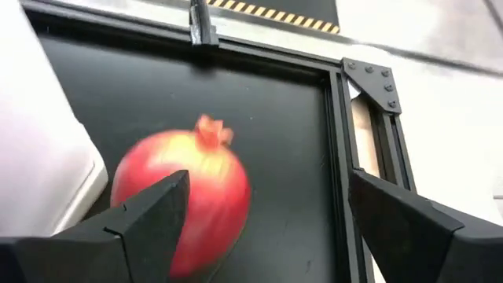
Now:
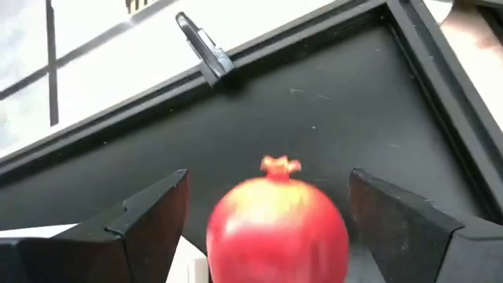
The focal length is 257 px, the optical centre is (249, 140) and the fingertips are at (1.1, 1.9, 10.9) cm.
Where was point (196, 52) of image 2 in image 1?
[192, 15]
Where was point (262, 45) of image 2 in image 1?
[246, 46]
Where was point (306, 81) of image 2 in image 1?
[260, 92]
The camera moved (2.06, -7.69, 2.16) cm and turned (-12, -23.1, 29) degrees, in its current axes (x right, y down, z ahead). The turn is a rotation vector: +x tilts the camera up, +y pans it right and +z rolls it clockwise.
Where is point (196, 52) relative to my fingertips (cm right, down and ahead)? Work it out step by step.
Same point in image 1: (192, 15)
Lens distortion: small
With the camera's turn undone = (192, 15) rotated by (12, 23.1, -29) degrees = (221, -26)
Shift in y = -26 - 52 = -78 px
Pixels from centre = -26 - 140 = -166 px
Depth = (focal length * move down - pixels from centre * move ahead) / shift = (257 * (-7.69) - (-166) * 2.16) / (-78) = (-1976.33 - (-358.56)) / (-78) = -1617.77 / (-78) = 20.7 cm
Right of the camera = (x - centre x) * depth / focal length = (196 - 249) * 20.7 / 257 = -4.3 cm
Down from the camera = (y - centre y) * depth / focal length = (52 - 140) * 20.7 / 257 = -7.1 cm
Offset = (right, down, depth) - fingertips = (-4.3, -7.1, 20.7) - (1.1, 1.9, 10.9) = (-5.4, -9.0, 9.8) cm
Is that point where the fingertips would close? no
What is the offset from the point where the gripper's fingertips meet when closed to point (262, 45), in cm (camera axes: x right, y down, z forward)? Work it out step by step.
Same point in image 1: (246, 46)
Lens distortion: small
With the camera's turn undone = (246, 46) rotated by (12, 23.1, -29) degrees = (286, -37)
Shift in y = -37 - 45 = -82 px
Pixels from centre = -37 - 140 = -177 px
Depth = (focal length * move down - pixels from centre * move ahead) / shift = (257 * (-7.69) - (-177) * 2.16) / (-82) = (-1976.33 - (-382.32)) / (-82) = -1594.01 / (-82) = 19.4 cm
Right of the camera = (x - centre x) * depth / focal length = (262 - 249) * 19.4 / 257 = 1.0 cm
Down from the camera = (y - centre y) * depth / focal length = (45 - 140) * 19.4 / 257 = -7.2 cm
Offset = (right, down, depth) - fingertips = (1.0, -7.2, 19.4) - (1.1, 1.9, 10.9) = (-0.1, -9.1, 8.5) cm
Is that point where the fingertips would close? no
